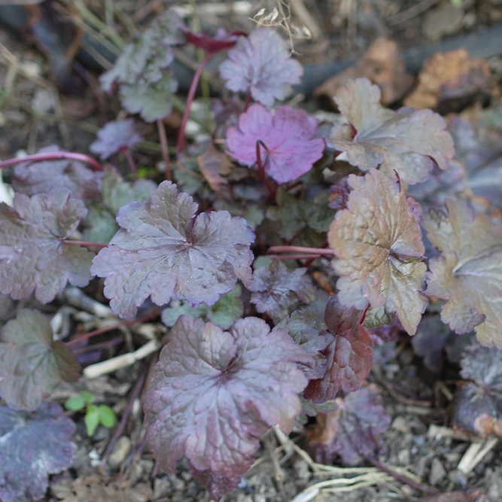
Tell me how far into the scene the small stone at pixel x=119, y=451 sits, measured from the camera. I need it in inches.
13.9 inches

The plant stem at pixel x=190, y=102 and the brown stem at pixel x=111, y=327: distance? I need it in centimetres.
12.1 centimetres

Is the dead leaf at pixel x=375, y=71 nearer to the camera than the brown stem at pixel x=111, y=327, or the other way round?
The brown stem

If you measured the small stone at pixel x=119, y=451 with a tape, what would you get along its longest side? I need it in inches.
0.6 inches

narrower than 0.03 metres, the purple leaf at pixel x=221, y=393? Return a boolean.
False

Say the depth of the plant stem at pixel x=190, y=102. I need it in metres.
0.380 metres

